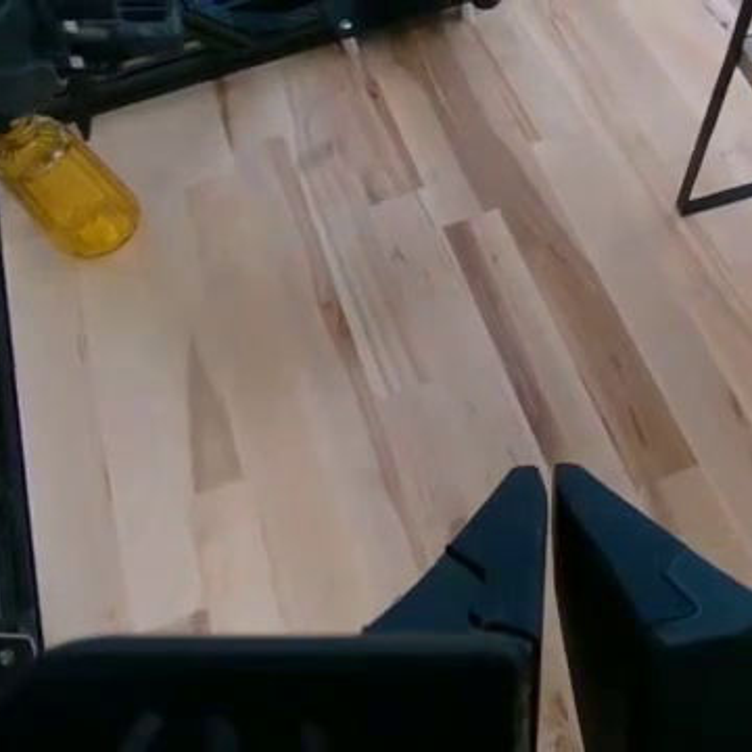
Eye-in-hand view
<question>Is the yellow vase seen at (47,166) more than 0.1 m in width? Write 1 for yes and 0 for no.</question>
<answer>0</answer>
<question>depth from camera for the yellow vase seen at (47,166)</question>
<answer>Its depth is about 43.9 cm.</answer>
